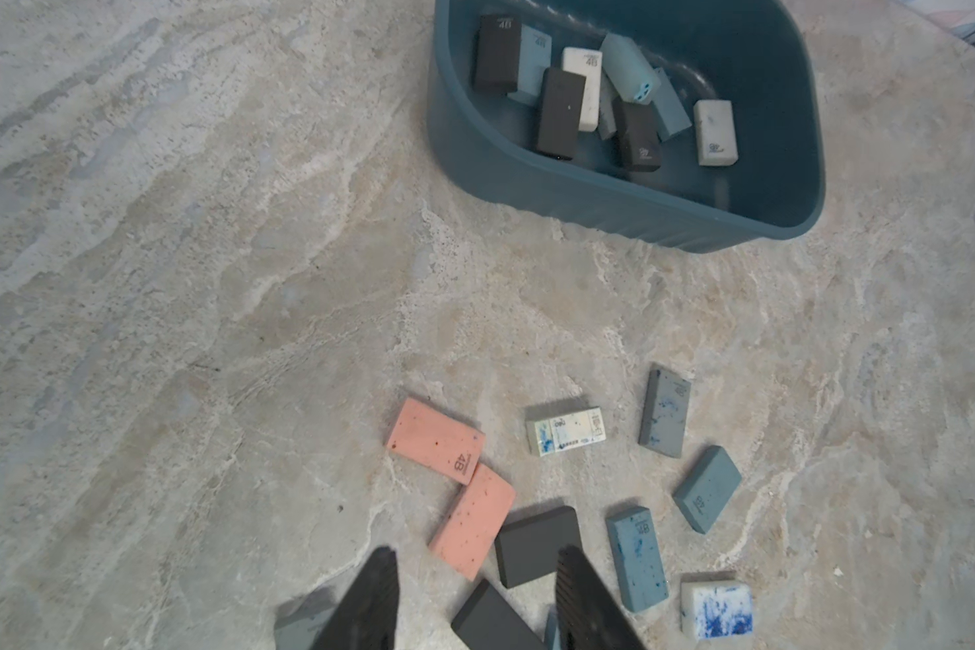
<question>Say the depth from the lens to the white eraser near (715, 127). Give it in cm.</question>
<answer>31.9 centimeters.</answer>
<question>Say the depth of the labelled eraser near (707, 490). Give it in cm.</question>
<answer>26.3 centimeters.</answer>
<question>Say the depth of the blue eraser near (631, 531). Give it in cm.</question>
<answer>24.0 centimeters.</answer>
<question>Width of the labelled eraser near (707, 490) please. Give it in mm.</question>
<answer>29 millimeters.</answer>
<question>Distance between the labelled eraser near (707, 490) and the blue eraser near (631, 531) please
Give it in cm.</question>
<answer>5.8 centimeters.</answer>
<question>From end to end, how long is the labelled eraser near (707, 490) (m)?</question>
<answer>0.046 meters.</answer>
